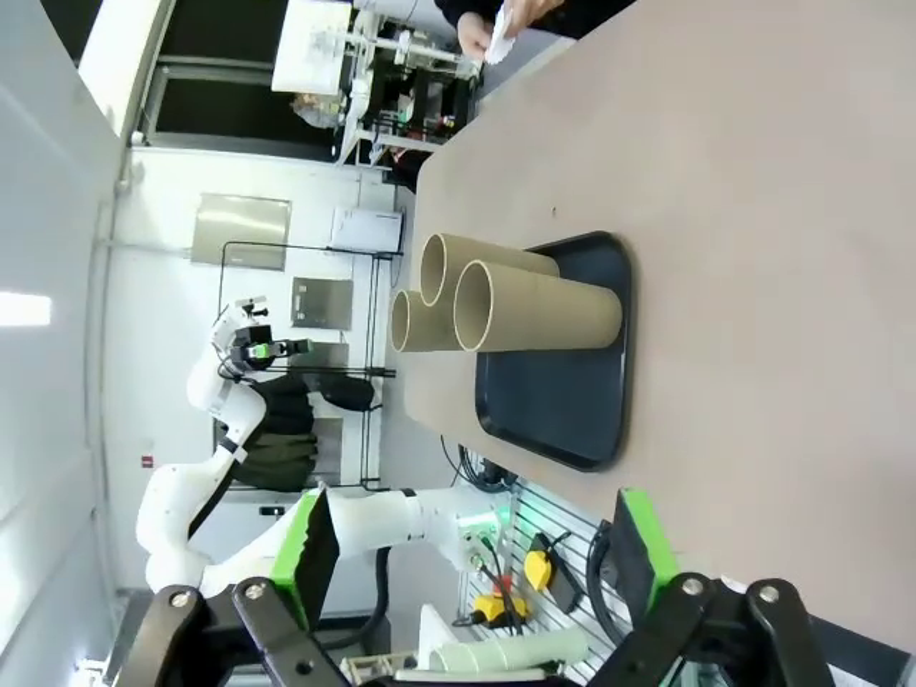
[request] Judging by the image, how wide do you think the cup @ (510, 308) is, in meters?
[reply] My estimate is 0.073 m.
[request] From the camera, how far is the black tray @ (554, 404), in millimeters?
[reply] It's 631 mm away.
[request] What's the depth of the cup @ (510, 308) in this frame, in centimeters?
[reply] 45.4 cm or so.
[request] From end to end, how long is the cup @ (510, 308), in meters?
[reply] Estimated 0.172 m.
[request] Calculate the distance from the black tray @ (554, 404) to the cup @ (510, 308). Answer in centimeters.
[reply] Best guess: 21.6 cm.
